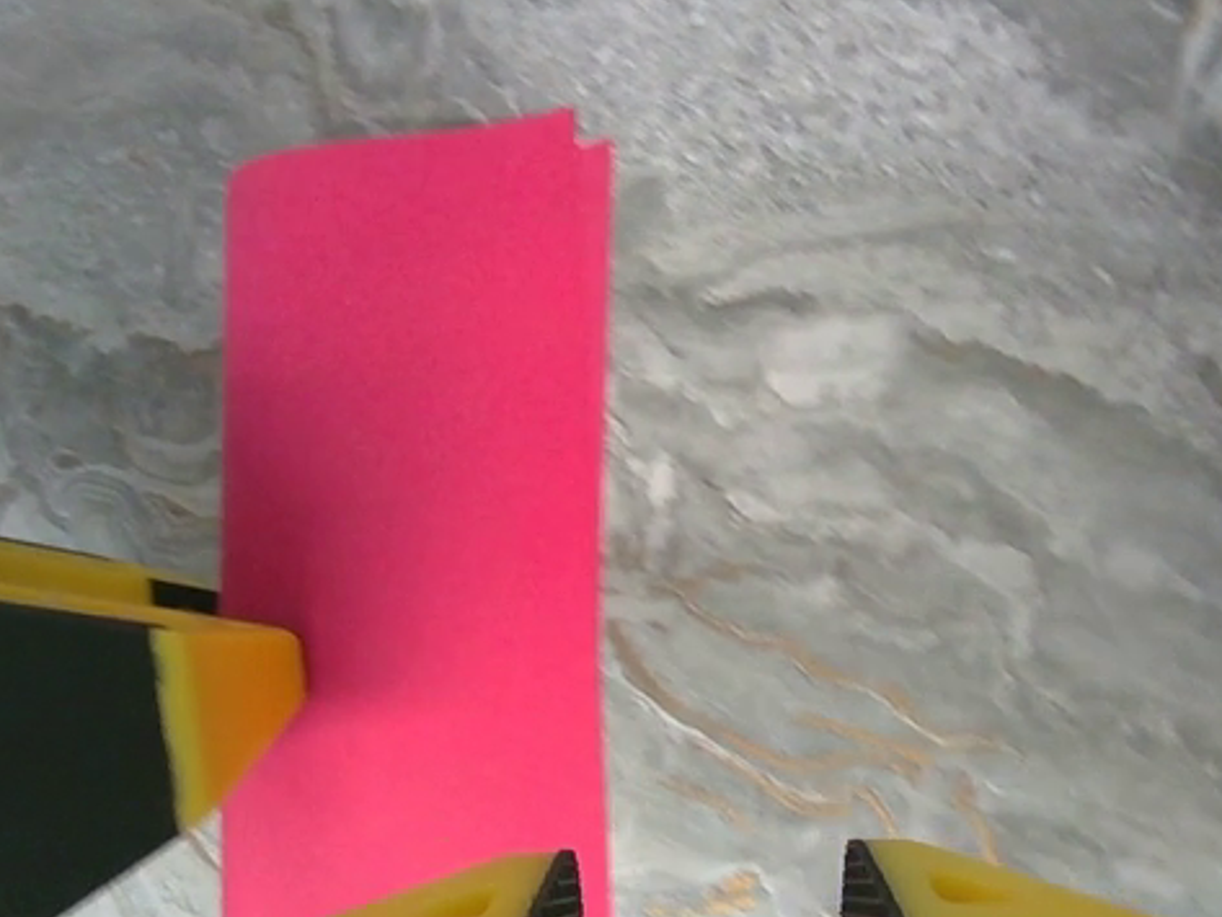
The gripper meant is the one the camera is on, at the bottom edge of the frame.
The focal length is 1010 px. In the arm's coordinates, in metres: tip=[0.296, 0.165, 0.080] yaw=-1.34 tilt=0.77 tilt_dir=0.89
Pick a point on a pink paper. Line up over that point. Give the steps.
Pink paper: at (414, 277)
Spot straight below the gripper: (940, 798)
Error right in the picture ~ -0.104 m
Error up in the picture ~ 0.101 m
Picture right, in the arm's axes = (cos(yaw), sin(yaw)) = (cos(-1.34), sin(-1.34)) = (0.229, -0.973)
Picture up, in the arm's axes = (-sin(yaw), cos(yaw)) = (0.973, 0.229)
Move = error right * picture right + error up * picture up = -0.104 * (0.229, -0.973) + 0.101 * (0.973, 0.229) = (0.074, 0.124) m
Goal = tip + move = (0.296, 0.165) + (0.074, 0.124) = (0.370, 0.289) m
Distance to move = sqrt(0.074**2 + 0.124**2) = 0.144 m
Lined up already (within 0.02 m)? 0.144 >= 0.02, so no
